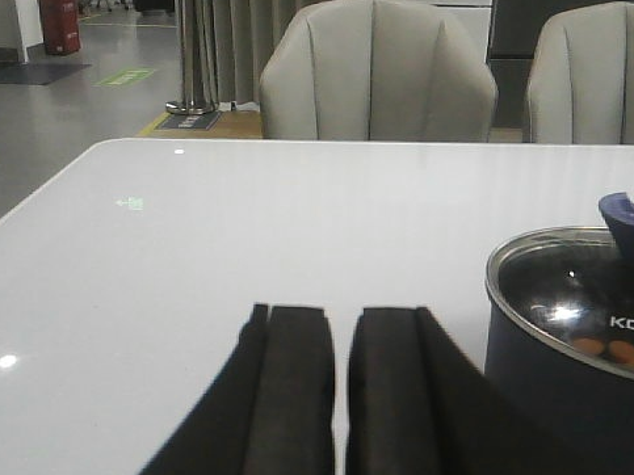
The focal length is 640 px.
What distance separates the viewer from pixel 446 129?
50.07 inches

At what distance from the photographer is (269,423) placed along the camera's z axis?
8.5 cm

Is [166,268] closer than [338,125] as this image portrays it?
Yes

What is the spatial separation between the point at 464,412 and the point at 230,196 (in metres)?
0.645

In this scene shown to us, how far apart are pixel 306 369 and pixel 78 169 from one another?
0.747 metres

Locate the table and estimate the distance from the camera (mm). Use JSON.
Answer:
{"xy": [121, 281], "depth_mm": 544}

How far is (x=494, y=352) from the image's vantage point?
361 millimetres

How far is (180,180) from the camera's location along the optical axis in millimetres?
754

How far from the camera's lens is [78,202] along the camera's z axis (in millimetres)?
691

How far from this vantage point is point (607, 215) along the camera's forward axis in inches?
12.58

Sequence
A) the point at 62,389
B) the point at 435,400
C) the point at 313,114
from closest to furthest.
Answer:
1. the point at 435,400
2. the point at 62,389
3. the point at 313,114

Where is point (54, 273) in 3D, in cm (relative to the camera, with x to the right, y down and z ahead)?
(-21.9, 2.9, 55.4)

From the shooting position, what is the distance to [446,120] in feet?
4.160

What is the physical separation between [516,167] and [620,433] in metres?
0.544

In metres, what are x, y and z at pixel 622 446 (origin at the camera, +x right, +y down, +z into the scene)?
(0.143, 0.098, 0.304)

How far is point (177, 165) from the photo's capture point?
2.625 ft

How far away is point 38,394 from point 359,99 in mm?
1018

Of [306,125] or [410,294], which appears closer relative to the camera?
[410,294]
